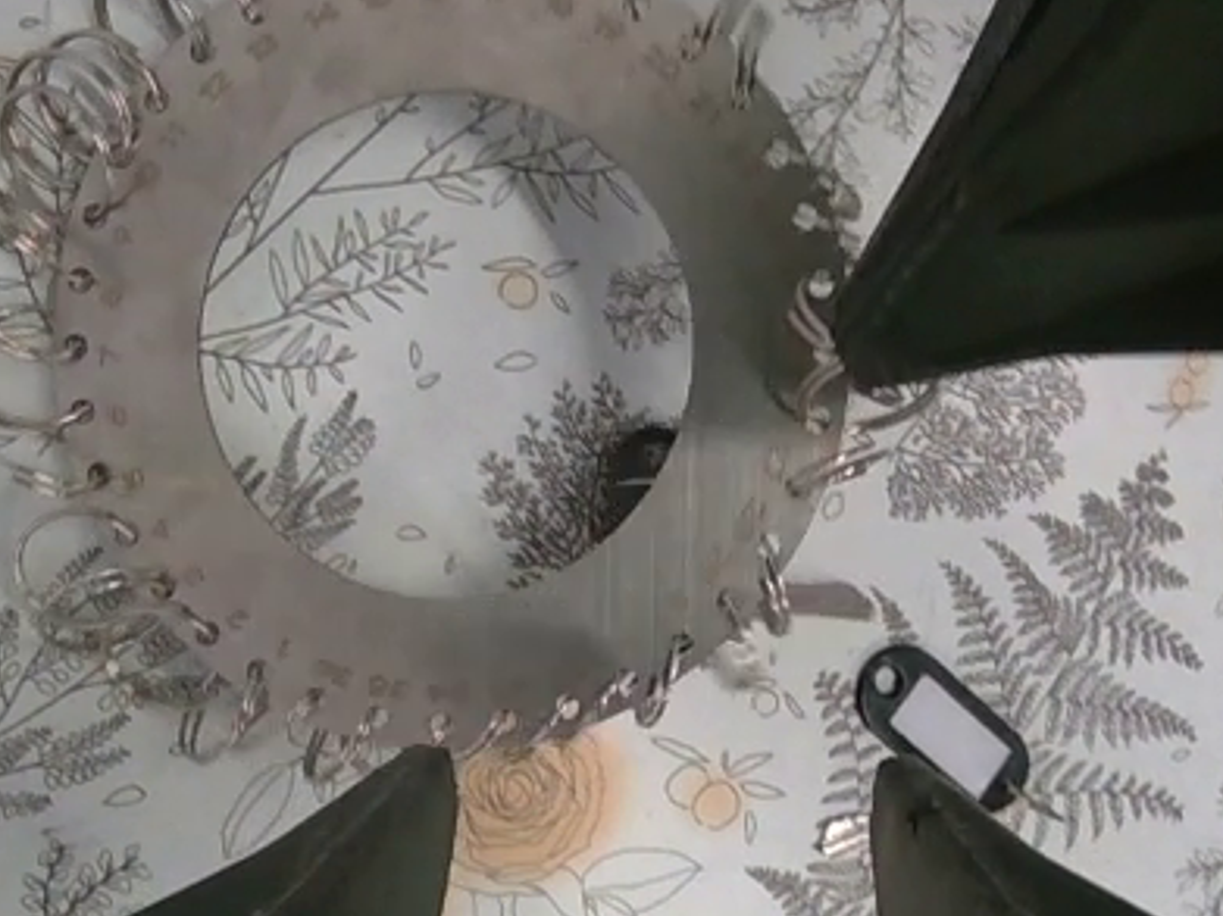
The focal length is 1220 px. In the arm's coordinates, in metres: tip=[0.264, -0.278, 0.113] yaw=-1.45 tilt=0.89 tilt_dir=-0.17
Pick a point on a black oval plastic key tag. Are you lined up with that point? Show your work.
Black oval plastic key tag: pixel (914, 704)
Going straight down, the gripper lands at: (506, 713)
Offset right in the image ≈ 0.095 m
Offset up in the image ≈ -0.003 m
Image right, in the arm's axes = (cos(yaw), sin(yaw)) = (cos(-1.45), sin(-1.45)) = (0.121, -0.993)
Image up, in the arm's axes = (-sin(yaw), cos(yaw)) = (0.993, 0.121)
Move = offset right * image right + offset up * image up = 0.095 * (0.121, -0.993) + (-0.003) * (0.993, 0.121) = (0.009, -0.095) m
New position = tip + move = (0.264, -0.278) + (0.009, -0.095) = (0.273, -0.373) m
Distance to move = sqrt(0.009^2 + (-0.095)^2) = 0.095 m
Lined up (within 0.02 m)? 0.095 >= 0.02, so no
